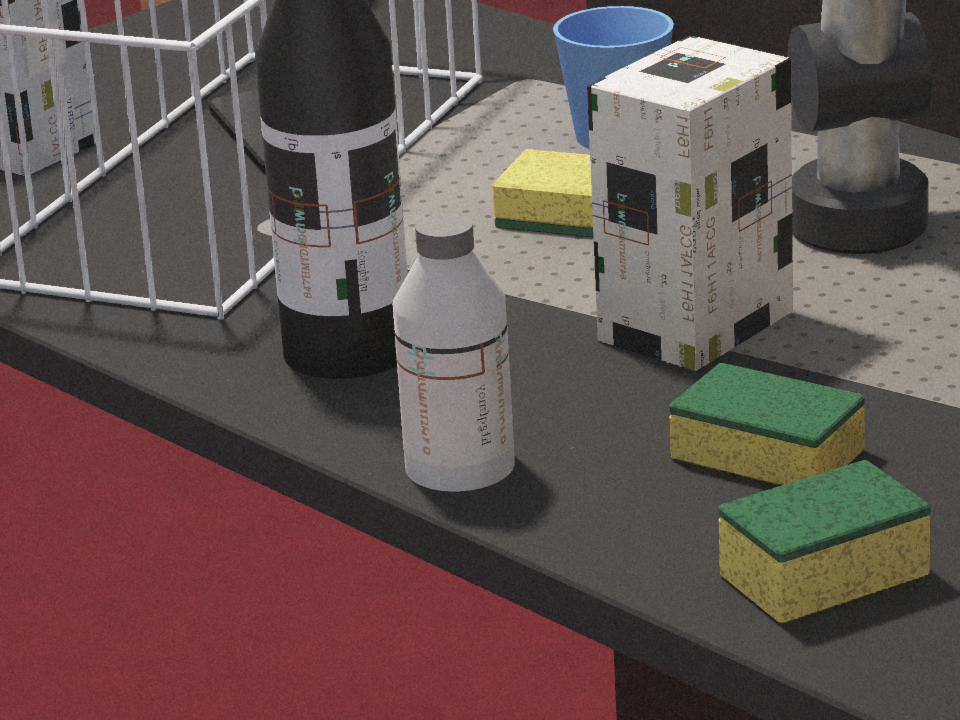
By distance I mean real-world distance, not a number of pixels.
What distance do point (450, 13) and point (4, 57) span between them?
1.013 ft

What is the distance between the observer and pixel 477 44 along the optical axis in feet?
6.822

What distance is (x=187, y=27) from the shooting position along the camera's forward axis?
2.059 metres

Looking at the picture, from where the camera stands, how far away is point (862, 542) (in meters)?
1.413

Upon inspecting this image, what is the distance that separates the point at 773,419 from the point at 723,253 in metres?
0.151

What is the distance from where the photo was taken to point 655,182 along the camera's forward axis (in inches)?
63.97

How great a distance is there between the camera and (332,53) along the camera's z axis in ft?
5.234

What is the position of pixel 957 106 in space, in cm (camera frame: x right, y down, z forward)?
(38.9, -20.7, 238.5)

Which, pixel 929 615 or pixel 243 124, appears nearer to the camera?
pixel 929 615

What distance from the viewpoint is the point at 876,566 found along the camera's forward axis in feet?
4.670

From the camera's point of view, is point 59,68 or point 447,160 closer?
point 59,68

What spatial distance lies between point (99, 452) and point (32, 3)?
1.736 m

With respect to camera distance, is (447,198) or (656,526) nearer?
(656,526)

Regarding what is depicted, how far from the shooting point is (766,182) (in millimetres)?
1665

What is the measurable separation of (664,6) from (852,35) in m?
0.860

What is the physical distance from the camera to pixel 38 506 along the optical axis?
352.0 cm

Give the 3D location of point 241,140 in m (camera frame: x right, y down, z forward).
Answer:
(-0.143, -0.132, 1.753)
